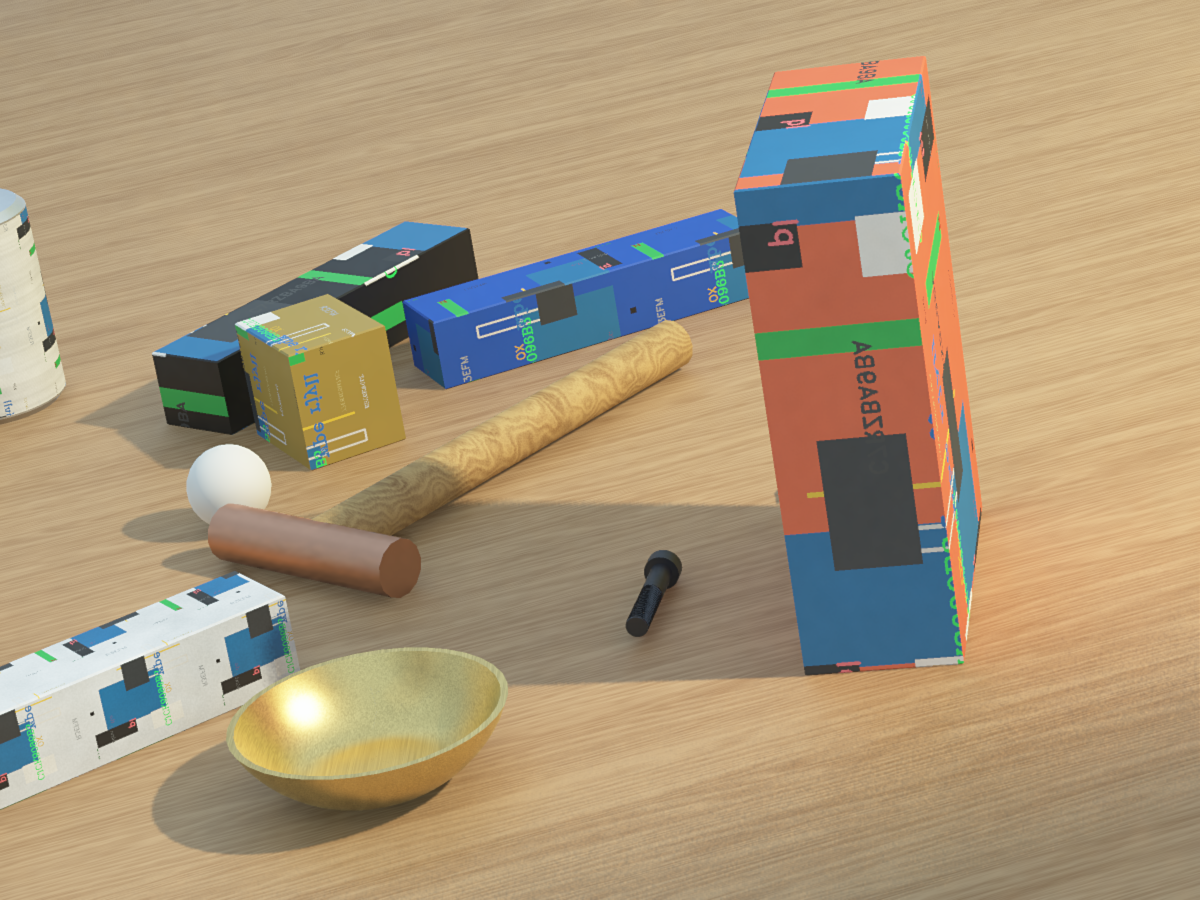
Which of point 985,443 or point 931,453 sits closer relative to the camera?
point 931,453

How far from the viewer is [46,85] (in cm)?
250.9

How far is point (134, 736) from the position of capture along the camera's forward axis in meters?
1.480

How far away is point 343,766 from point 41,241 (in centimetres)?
81.3

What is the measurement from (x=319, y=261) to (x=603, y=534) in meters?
0.482

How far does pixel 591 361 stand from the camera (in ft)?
5.769

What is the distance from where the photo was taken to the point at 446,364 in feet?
5.962

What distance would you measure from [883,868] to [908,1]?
1.163 m

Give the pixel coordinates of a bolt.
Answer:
[653, 590]

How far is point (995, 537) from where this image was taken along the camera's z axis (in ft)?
5.079

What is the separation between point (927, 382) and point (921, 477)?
0.040 meters

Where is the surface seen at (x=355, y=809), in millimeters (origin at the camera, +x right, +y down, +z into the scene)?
(-95, 139, 1390)

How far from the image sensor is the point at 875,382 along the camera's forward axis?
1.396 metres

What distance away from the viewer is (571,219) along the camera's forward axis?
204.7 centimetres

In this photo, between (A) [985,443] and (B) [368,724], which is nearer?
(B) [368,724]

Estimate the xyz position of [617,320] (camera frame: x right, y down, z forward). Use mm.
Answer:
(9, -67, 1849)

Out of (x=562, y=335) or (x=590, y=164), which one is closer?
(x=562, y=335)

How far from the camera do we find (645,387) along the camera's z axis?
5.807 feet
